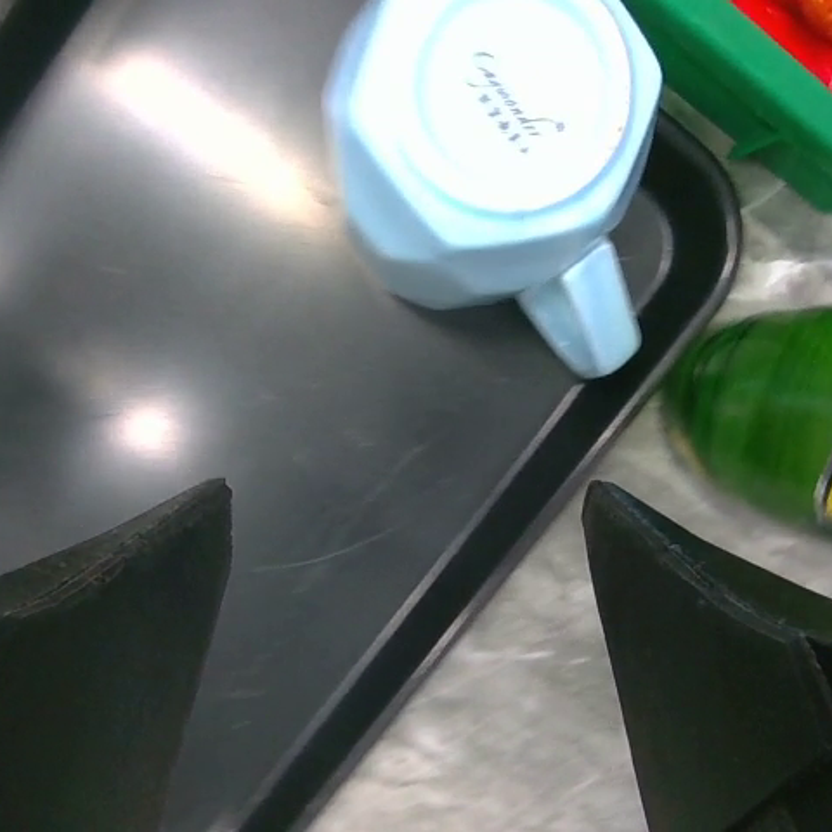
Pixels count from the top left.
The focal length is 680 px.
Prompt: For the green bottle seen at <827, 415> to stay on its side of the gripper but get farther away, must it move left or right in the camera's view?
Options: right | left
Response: right

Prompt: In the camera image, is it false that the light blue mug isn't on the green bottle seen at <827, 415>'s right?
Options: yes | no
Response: no

